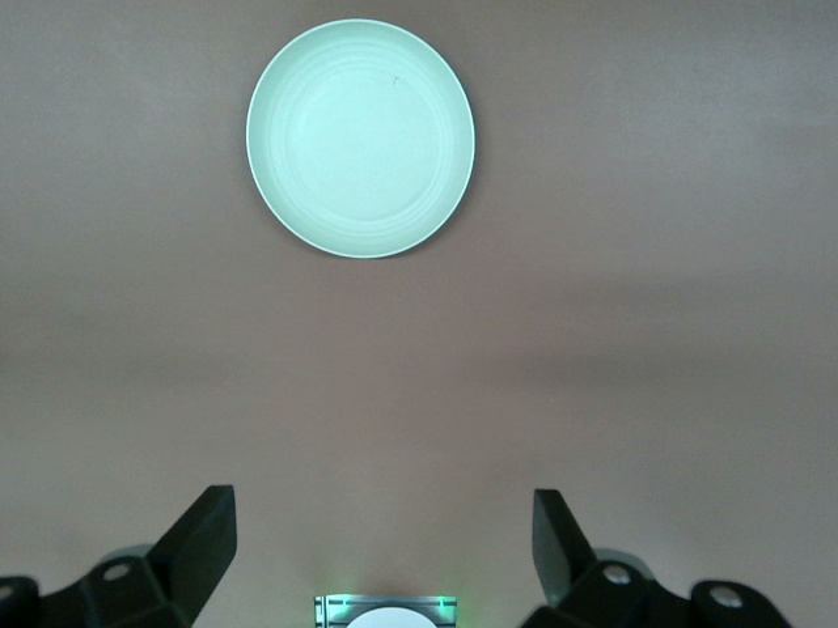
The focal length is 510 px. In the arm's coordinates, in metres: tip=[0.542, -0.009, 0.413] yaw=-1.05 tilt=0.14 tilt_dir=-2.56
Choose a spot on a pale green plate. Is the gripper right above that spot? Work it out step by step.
Pale green plate: pixel (362, 124)
Where the gripper would land: (405, 275)
Error right in the picture ≈ -0.042 m
Error up in the picture ≈ 0.156 m
Picture right, in the arm's axes = (cos(yaw), sin(yaw)) = (cos(-1.05), sin(-1.05)) = (0.498, -0.867)
Picture up, in the arm's axes = (-sin(yaw), cos(yaw)) = (0.867, 0.498)
Move = error right * picture right + error up * picture up = -0.042 * (0.498, -0.867) + 0.156 * (0.867, 0.498) = (0.114, 0.114) m
Target = tip + move = (0.542, -0.009) + (0.114, 0.114) = (0.656, 0.105) m
Distance to move = sqrt(0.114^2 + 0.114^2) = 0.161 m
Lined up (within 0.02 m)? 0.161 >= 0.02, so no
